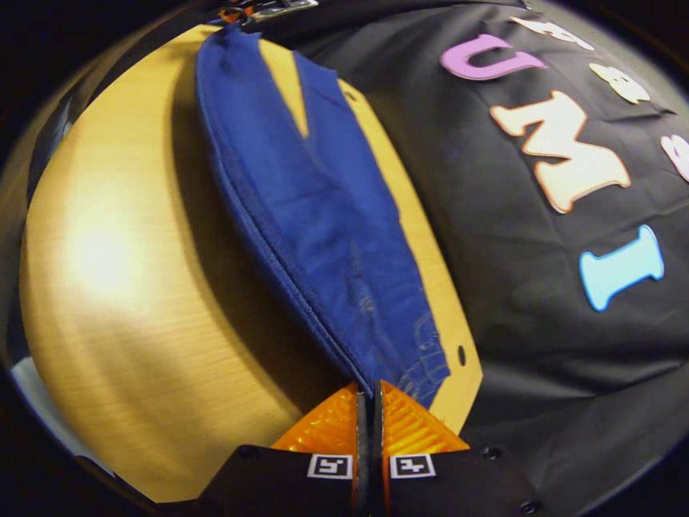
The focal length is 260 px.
Prompt: depth of the black cloth wall seen at x=563, y=300
I need it in inches. No need to be exact.
Response: 18

Prompt: Say the depth of the point at x=533, y=309. I need it in inches. No need to be exact.
Response: 20

Prompt: camera to the point at x=531, y=399 distance pls
I need it in inches. No need to be exact.
Response: 20

Prompt: What's the depth to the point at x=542, y=242? I need it in inches. No need to be exact.
Response: 19

